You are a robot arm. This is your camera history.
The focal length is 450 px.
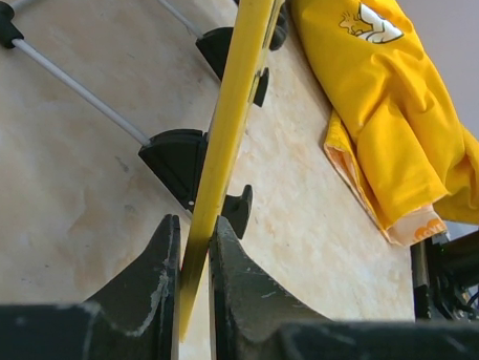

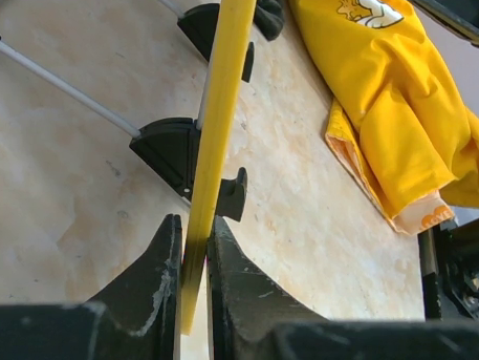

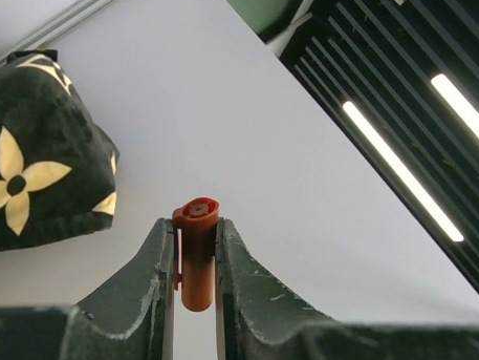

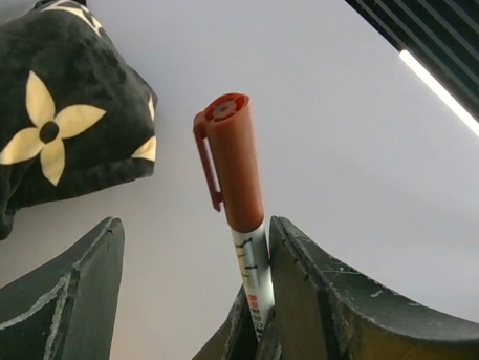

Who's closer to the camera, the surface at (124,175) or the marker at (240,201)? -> The marker at (240,201)
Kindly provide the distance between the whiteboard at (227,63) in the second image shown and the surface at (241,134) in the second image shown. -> 0.263 meters
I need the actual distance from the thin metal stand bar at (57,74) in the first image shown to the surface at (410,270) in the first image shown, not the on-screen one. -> 0.451 meters
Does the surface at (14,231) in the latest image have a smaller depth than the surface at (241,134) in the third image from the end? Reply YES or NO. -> NO
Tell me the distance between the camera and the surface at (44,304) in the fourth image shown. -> 0.077 meters
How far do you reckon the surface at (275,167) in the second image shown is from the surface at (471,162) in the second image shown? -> 0.354 meters
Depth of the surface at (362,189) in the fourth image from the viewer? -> 0.832 meters
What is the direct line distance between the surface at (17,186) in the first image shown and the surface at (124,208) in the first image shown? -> 0.056 meters
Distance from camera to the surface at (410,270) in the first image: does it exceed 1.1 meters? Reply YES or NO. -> NO
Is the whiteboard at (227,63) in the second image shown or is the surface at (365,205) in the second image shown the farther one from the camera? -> The surface at (365,205) in the second image shown
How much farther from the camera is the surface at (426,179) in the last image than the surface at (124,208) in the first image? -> 0.613 meters
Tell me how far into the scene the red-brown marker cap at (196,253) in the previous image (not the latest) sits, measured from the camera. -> 0.149 meters
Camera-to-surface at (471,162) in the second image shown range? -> 0.604 meters
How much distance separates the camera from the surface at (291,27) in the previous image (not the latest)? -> 2.970 meters
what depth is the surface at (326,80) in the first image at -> 0.579 meters
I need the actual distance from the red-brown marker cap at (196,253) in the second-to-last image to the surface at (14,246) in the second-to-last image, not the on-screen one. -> 0.663 meters
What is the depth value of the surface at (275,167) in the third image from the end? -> 0.369 meters
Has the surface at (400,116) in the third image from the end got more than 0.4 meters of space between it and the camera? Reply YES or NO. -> YES
